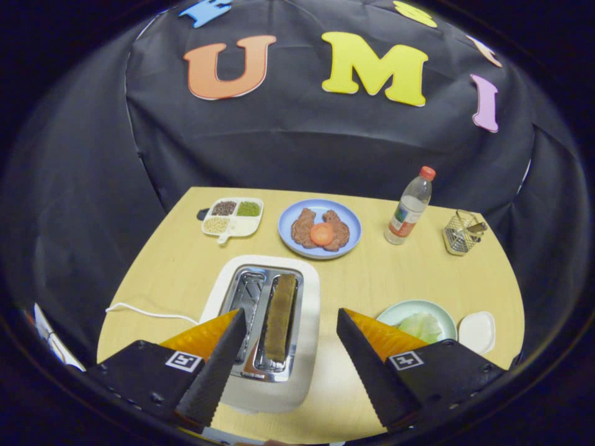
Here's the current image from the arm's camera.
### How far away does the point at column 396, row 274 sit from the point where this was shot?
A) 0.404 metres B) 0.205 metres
A) 0.404 metres

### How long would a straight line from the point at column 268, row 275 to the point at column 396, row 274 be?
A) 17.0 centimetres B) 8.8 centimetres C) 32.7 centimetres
C) 32.7 centimetres

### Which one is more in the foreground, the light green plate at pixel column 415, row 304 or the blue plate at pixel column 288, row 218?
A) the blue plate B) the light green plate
B) the light green plate

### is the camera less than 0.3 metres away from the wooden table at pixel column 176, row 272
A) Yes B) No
B) No

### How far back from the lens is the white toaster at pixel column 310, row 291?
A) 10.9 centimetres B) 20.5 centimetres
B) 20.5 centimetres

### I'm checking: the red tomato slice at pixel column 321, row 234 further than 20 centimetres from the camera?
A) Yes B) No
A) Yes

